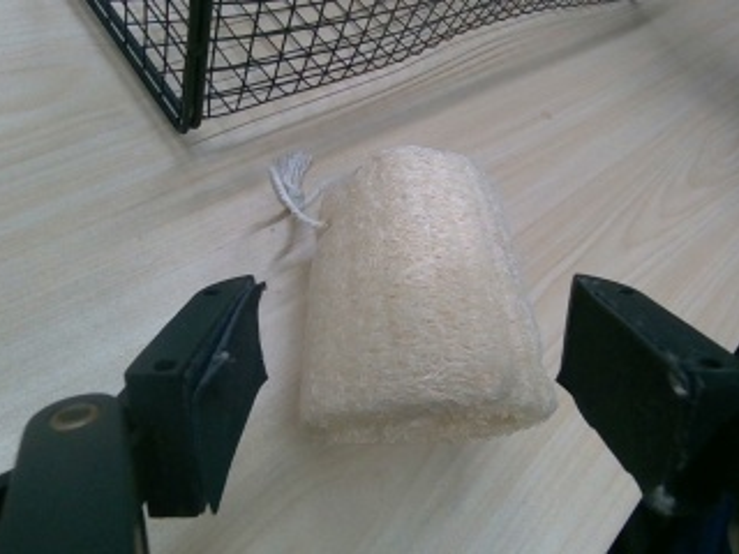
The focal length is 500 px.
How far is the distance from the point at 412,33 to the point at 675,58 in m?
0.223

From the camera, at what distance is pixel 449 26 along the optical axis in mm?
276

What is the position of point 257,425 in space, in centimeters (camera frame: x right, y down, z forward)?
(-3.4, 4.5, 15.2)

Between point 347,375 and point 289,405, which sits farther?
point 289,405

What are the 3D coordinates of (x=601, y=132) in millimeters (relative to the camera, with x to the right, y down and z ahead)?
(132, -82, 285)

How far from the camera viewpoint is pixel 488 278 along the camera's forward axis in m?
0.126

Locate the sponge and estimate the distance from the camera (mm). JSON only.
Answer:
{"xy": [419, 305], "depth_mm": 118}

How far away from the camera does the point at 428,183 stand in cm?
13.9

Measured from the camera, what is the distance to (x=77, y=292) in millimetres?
149

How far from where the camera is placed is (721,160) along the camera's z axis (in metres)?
0.321

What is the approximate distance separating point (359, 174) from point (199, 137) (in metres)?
0.077

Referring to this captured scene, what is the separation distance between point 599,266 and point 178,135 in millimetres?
192

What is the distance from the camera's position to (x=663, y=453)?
73 millimetres

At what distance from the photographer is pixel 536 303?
8.35 inches

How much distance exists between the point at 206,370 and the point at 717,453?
0.240 ft

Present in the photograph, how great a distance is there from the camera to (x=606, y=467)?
188 millimetres

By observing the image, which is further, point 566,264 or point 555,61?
point 555,61

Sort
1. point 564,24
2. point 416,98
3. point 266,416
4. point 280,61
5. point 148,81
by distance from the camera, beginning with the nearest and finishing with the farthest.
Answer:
point 266,416, point 148,81, point 280,61, point 416,98, point 564,24
